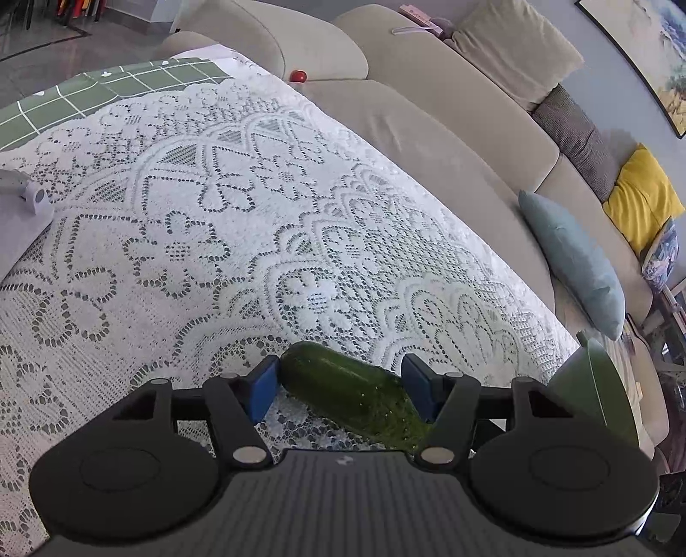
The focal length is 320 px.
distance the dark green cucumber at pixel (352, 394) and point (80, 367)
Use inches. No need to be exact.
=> approx 5 in
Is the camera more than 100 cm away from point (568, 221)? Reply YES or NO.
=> NO
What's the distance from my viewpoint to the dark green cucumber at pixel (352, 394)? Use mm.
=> Its depth is about 136 mm.
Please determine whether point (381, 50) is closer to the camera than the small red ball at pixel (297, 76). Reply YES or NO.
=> NO
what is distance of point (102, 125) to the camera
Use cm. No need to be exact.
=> About 19 cm.
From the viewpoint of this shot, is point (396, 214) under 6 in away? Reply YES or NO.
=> NO
